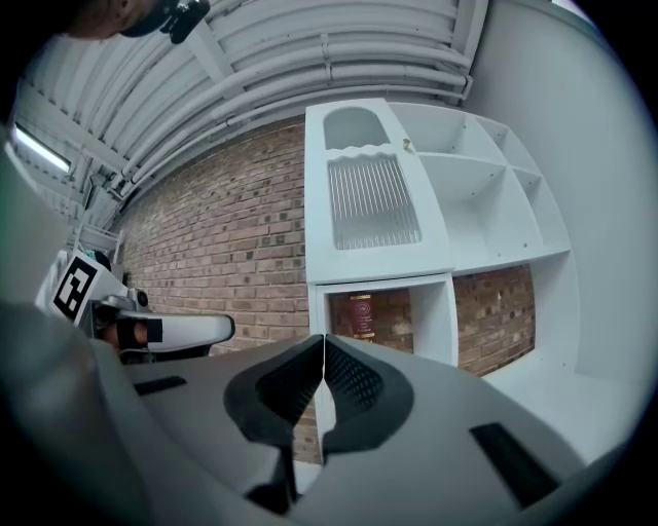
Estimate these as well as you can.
**From this vantage point, how far off is the spot at column 437, row 279? Answer in a sentence.**
The spot at column 437, row 279 has a depth from the camera of 10.8 inches.

**how far past the spot at column 187, row 317 is the book at column 360, row 316, depth-wise
Answer in a sentence.**
The book at column 360, row 316 sits deeper in the scene than the spot at column 187, row 317, by 7.9 inches.

**Range to the spot at column 326, row 331? Answer in a sentence.**
As far as I can tell, the spot at column 326, row 331 is 11.4 inches from the camera.

**In terms of distance from the camera, does the spot at column 298, row 163 exceed the spot at column 320, row 402?**
Yes

